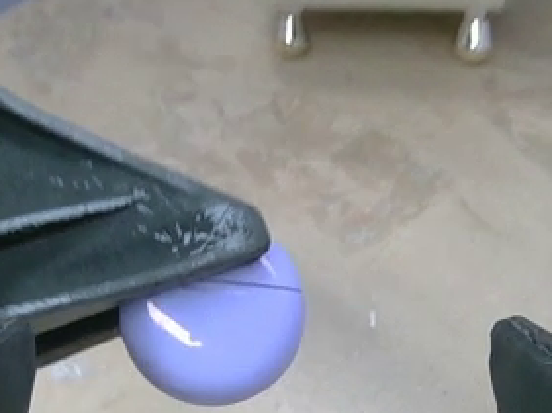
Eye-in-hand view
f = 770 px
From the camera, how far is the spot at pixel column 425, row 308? 40 cm.
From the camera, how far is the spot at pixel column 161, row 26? 60 cm.
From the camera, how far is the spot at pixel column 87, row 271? 19 cm.
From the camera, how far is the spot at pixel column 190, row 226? 19 cm.
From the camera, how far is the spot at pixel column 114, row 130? 52 cm.
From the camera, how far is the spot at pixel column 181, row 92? 54 cm.
